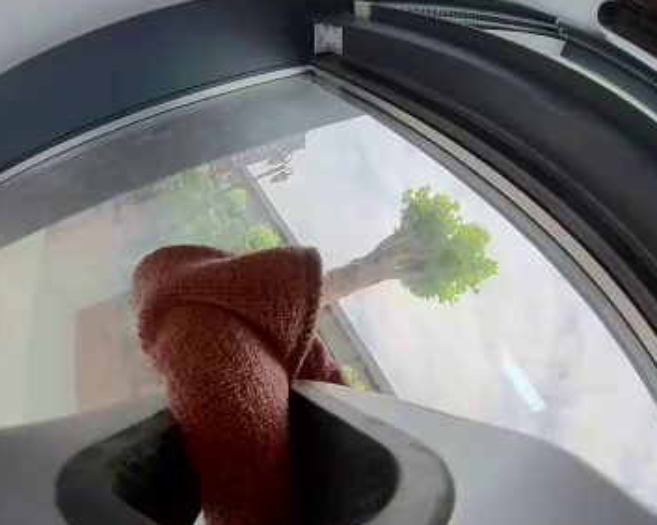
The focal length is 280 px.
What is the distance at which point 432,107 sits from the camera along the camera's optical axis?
26.6 centimetres

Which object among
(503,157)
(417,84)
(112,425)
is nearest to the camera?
(112,425)

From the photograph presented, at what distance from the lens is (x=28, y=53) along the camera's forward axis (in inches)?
6.58

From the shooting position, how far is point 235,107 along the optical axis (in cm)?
34.0

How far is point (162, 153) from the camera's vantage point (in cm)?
28.4

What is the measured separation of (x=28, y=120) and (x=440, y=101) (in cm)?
50.3

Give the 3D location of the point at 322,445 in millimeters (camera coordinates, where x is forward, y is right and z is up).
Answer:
(79, 1, -55)

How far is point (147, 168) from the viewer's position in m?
0.270

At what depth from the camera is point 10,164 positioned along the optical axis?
0.213m

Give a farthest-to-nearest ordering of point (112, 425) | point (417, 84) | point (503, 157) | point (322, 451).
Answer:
point (417, 84)
point (503, 157)
point (322, 451)
point (112, 425)

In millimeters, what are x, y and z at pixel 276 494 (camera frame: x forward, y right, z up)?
(70, -11, -68)

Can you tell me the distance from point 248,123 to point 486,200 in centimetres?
28.1

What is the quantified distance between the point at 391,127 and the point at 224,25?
26.1 centimetres

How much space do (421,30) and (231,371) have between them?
397 mm

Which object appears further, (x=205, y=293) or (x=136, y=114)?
(x=136, y=114)

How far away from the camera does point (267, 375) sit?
0.263 feet

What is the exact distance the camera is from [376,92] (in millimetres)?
306

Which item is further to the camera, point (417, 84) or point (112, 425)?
point (417, 84)

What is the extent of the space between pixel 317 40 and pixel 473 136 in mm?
291

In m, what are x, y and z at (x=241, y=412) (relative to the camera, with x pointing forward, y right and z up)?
(0.070, -0.022, -0.042)

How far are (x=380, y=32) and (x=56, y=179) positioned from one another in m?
0.440

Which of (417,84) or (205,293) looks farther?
(417,84)

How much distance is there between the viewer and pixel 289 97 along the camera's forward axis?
35.9 centimetres
